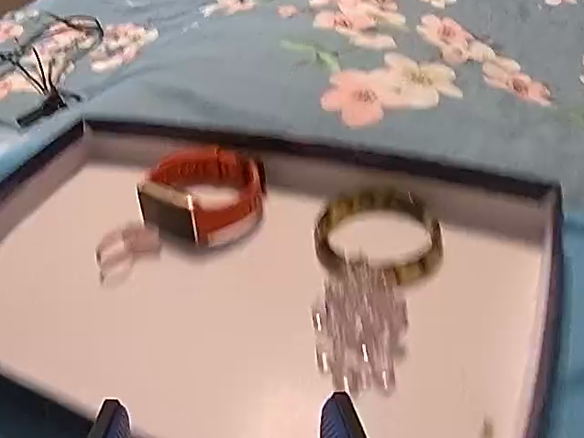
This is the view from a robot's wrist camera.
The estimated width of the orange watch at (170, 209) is 2.5 inches.
